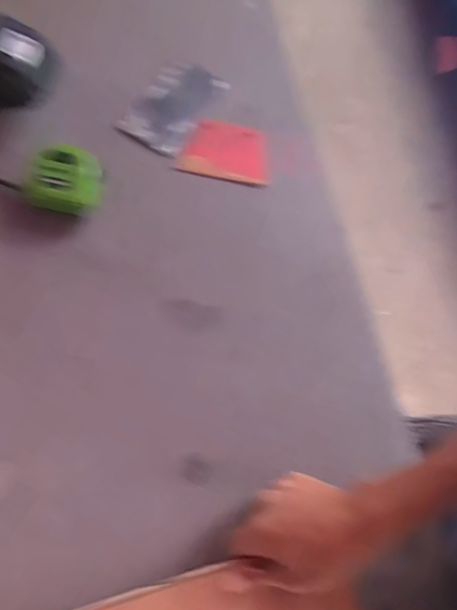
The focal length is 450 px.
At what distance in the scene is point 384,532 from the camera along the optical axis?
376mm

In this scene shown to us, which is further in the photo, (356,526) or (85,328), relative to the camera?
(85,328)

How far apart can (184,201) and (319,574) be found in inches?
16.23

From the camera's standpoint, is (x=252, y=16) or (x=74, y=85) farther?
(x=252, y=16)

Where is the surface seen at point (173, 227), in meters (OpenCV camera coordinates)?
(-0.066, -0.094, 0.546)

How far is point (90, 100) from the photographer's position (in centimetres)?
57.0

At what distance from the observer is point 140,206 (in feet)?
1.792

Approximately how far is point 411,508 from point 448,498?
0.101 feet

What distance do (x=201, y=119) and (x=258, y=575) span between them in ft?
1.701

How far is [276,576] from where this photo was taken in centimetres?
38.6

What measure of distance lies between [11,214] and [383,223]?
1.237 m

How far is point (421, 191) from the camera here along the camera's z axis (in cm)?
151.8

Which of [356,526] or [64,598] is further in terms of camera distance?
[64,598]

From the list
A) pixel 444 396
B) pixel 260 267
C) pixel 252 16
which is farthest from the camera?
pixel 444 396

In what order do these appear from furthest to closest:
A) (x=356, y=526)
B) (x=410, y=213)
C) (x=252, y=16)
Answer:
1. (x=410, y=213)
2. (x=252, y=16)
3. (x=356, y=526)

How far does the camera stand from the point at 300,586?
38.0cm

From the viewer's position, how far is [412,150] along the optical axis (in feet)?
5.039

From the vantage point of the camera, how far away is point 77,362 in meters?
0.503

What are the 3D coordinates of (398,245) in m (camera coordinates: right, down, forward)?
(0.555, -0.194, 1.473)

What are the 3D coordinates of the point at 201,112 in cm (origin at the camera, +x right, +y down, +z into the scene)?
(-3.5, -25.1, 58.9)

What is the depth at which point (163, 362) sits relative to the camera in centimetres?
51.4

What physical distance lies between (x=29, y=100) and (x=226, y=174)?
24.5 cm

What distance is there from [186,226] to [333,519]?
0.350 m
